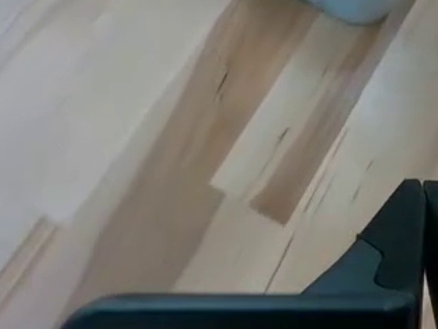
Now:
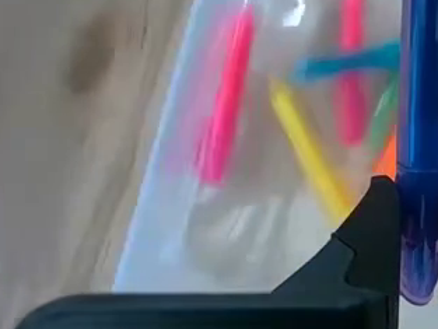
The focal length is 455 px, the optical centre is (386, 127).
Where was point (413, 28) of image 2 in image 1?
moved
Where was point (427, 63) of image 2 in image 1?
moved
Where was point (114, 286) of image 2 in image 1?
out of view
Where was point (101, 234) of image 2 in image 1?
out of view
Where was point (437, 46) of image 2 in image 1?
moved
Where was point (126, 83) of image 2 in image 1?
out of view
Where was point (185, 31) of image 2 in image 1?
out of view
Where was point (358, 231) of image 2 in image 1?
on the gripper
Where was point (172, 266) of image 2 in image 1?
out of view
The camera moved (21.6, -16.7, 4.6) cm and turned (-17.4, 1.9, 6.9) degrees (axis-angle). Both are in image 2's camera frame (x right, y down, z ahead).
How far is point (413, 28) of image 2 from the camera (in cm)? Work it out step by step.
In image 1: it moved, so can't triangulate
Depth: about 9.3 cm
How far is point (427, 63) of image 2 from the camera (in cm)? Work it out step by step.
In image 1: it moved, so can't triangulate
Depth: about 9.4 cm
